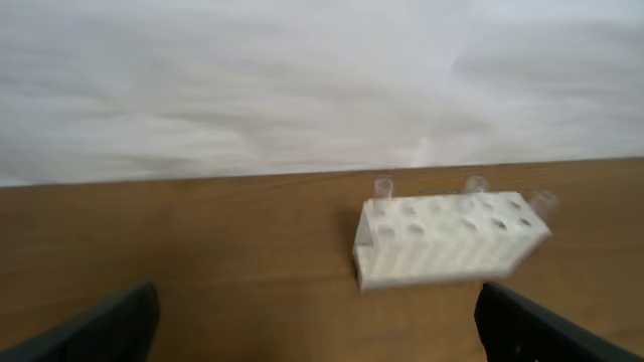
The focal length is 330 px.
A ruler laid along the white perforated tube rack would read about 7.8 in.
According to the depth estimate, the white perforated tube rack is 13.0 in from the camera.
